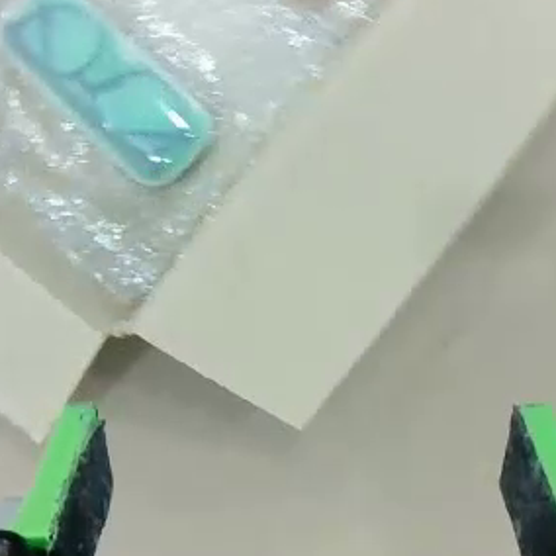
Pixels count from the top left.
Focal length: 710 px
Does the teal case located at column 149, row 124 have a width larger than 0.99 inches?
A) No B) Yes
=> B)
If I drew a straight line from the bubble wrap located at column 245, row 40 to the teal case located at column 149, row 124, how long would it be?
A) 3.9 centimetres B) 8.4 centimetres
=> B)
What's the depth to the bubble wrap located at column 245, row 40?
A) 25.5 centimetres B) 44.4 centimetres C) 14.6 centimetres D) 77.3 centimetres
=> B)
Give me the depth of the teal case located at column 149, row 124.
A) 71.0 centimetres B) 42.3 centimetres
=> B)
